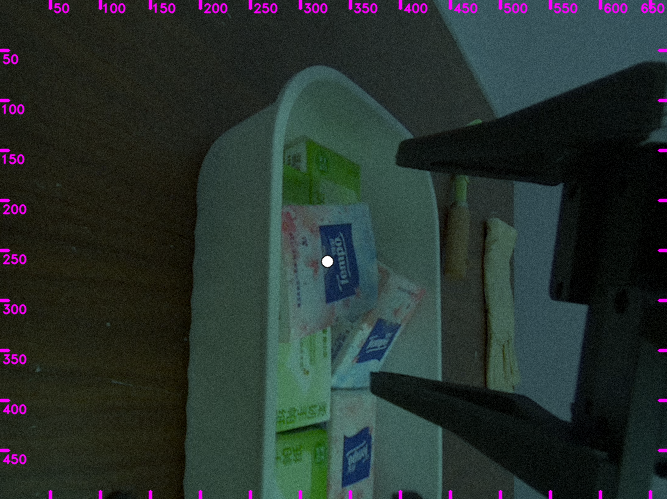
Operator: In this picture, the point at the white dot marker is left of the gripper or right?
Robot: Right.
